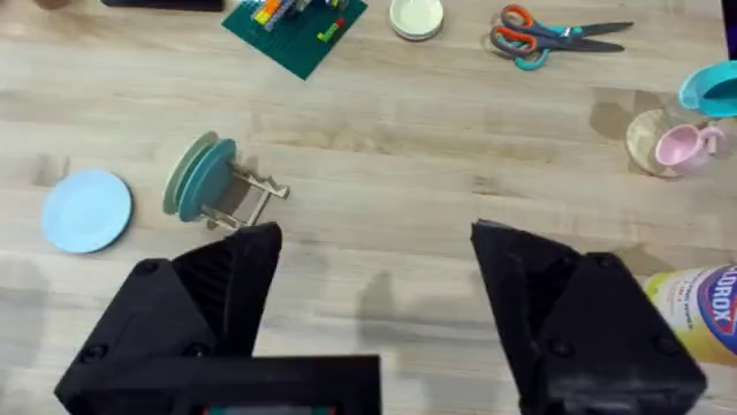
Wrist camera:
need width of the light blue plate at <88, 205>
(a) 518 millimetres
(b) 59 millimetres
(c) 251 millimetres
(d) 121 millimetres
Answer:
d
